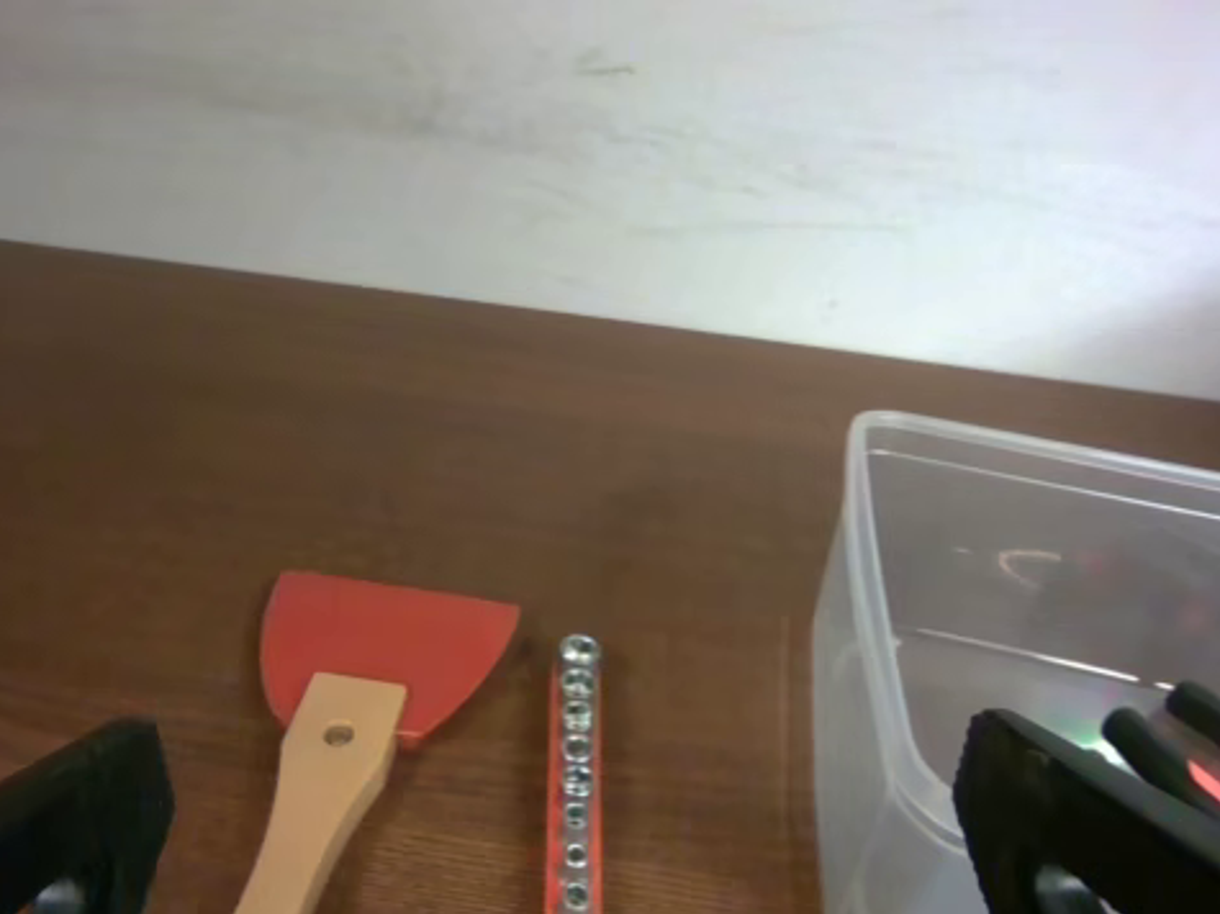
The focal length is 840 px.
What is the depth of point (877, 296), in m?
0.598
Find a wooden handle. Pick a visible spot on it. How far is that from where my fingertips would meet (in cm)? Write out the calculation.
Where the fingertips would meet: at (560, 759), depth ≈ 9.5 cm
Wooden handle: at (342, 730), depth ≈ 27.7 cm
Ahead = object depth - fingertip depth = 27.7 - 9.5 = 18.2 cm
Right of the fingertips ≈ -7.4 cm
Down from the fingertips ≈ 5.5 cm
Distance = √(ahead² + right² + down²) = √(18.2² + (-7.4)² + 5.5²) = 20.4 cm
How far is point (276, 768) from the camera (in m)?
0.278
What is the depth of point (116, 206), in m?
0.612
